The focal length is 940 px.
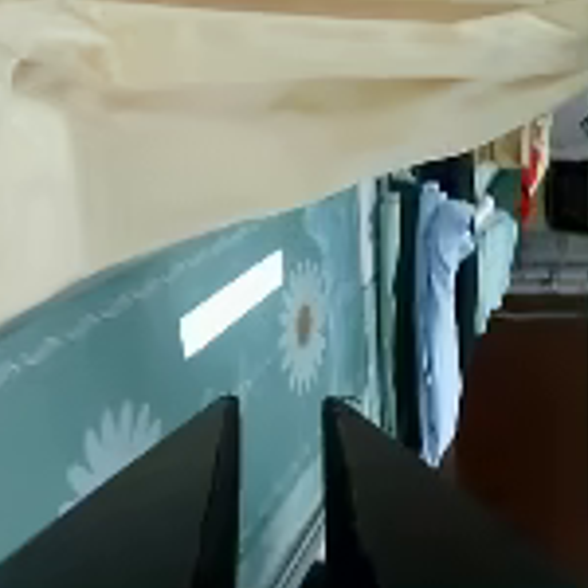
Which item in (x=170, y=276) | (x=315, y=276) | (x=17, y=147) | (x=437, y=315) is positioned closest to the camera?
(x=17, y=147)

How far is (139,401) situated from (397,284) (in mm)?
560

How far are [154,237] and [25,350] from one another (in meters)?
0.11

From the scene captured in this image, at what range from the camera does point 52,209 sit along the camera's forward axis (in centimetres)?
45.0

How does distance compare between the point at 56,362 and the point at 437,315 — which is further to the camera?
the point at 437,315

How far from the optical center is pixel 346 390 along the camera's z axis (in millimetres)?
948

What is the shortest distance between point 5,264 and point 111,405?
126mm

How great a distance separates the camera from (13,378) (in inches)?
17.03

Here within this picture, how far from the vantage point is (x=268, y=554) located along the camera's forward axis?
2.453 ft

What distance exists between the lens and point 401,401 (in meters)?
1.09

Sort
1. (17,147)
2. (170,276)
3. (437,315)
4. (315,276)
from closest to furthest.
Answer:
(17,147)
(170,276)
(315,276)
(437,315)

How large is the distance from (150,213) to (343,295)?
0.43m

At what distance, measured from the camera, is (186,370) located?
60.1 cm

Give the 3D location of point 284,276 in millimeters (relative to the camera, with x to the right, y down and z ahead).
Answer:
(-8, -14, 765)

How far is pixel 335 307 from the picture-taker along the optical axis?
2.962 feet

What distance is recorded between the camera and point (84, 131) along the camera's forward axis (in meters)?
0.46

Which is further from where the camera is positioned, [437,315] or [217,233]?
[437,315]

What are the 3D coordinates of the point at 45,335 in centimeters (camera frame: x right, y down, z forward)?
(-12.0, 2.0, 45.5)

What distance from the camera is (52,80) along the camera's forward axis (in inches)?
17.31

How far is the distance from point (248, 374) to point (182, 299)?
0.13 meters

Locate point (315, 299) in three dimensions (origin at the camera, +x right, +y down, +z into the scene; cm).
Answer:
(1.9, 0.5, 84.5)

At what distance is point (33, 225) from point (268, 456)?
0.36 meters
